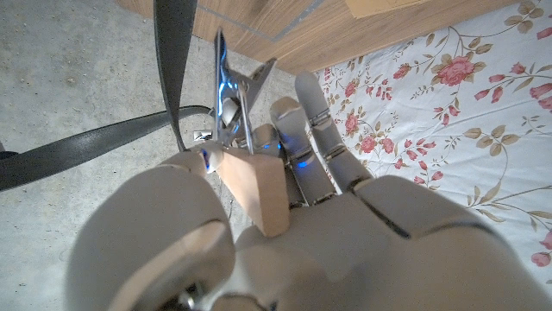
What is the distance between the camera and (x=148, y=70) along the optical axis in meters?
0.71

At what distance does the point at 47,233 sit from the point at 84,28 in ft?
2.12

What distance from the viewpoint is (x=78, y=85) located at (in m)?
0.63

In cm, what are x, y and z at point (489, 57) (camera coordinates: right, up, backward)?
(42.1, 18.3, -37.1)

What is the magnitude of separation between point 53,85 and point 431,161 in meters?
1.10

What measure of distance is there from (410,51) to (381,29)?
10.1 centimetres

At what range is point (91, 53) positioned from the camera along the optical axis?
0.64 metres

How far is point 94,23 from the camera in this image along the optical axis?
62.7cm

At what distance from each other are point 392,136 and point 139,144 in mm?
865

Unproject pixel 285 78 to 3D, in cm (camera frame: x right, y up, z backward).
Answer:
(6.8, 36.8, -93.7)

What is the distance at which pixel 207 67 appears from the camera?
78.9 centimetres

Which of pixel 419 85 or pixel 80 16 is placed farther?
pixel 80 16

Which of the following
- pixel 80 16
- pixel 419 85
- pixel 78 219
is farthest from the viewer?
pixel 78 219

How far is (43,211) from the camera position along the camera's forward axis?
0.65 metres

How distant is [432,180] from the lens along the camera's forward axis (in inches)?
17.12

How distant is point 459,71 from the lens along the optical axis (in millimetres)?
412

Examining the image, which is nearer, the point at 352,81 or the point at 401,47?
the point at 401,47
